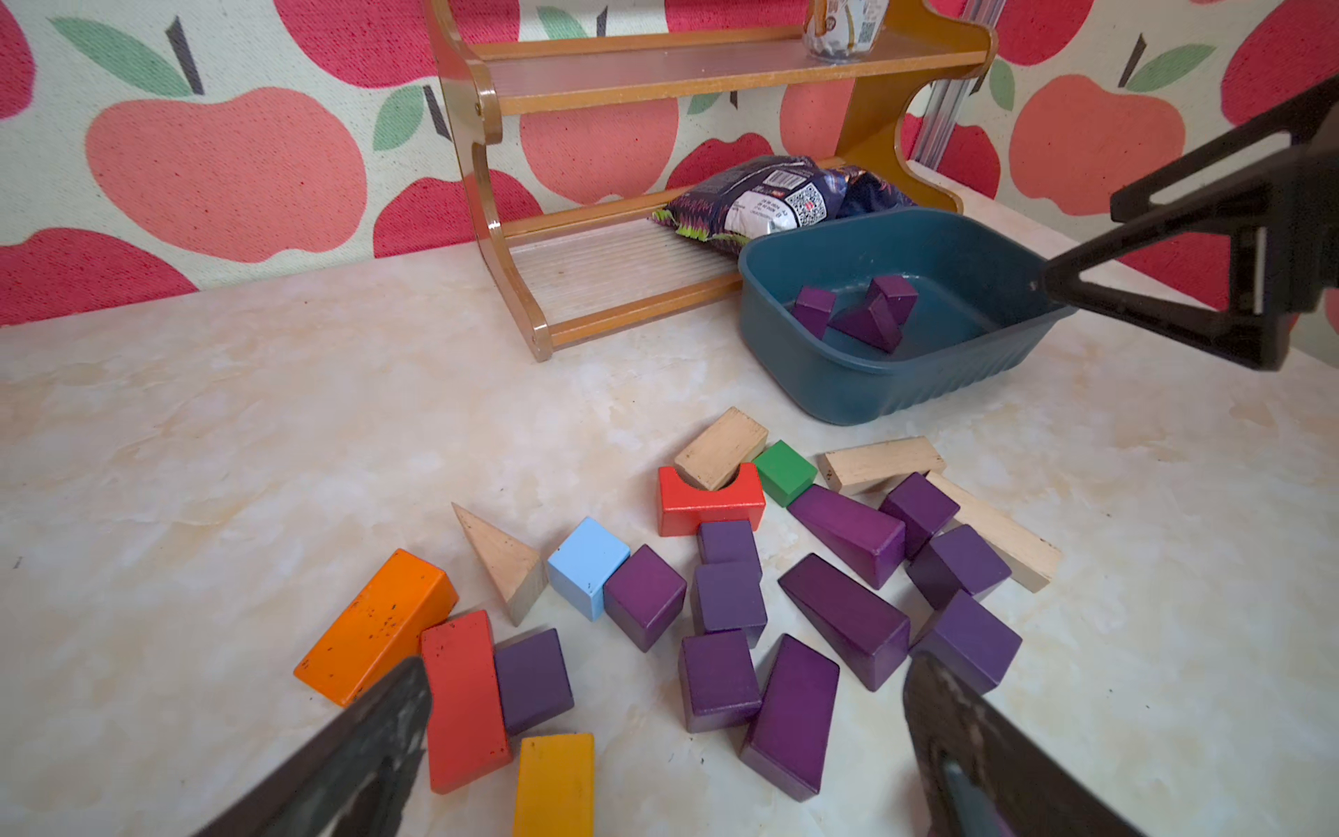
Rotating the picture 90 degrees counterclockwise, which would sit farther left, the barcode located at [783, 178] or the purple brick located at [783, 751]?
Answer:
the barcode
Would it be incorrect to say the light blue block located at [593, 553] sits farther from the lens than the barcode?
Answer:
yes
